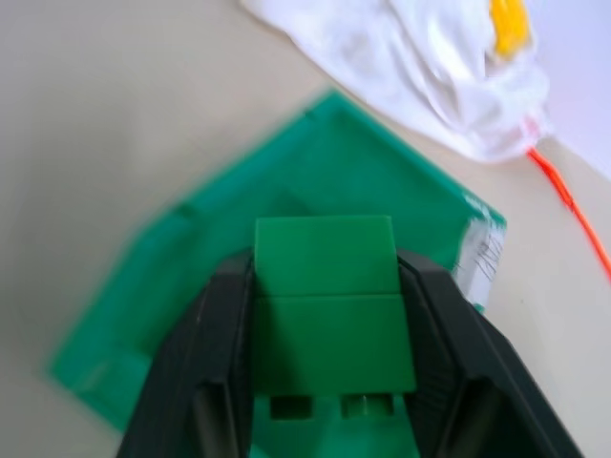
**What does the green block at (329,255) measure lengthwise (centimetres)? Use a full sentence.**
The longest measurement of the green block at (329,255) is around 3.1 cm.

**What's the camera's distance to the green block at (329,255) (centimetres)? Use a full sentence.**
The distance from the camera to the green block at (329,255) is 8.4 cm.

